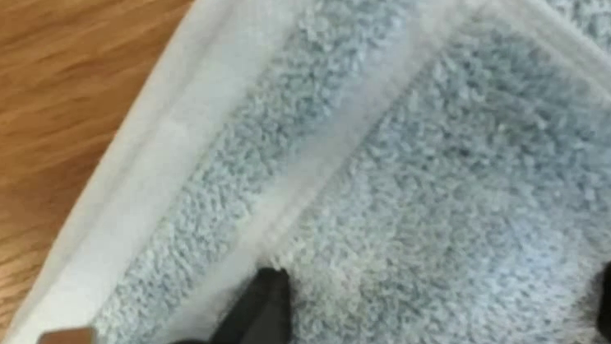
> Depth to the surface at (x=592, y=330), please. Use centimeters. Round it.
14 centimeters
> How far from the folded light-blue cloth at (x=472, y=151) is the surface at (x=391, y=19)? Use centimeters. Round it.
3 centimeters
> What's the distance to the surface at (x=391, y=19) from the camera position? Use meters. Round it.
0.13 meters
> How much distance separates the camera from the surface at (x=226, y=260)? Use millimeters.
145 millimeters
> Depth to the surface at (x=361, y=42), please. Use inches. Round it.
5 inches
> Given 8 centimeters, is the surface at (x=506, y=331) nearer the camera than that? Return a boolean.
False
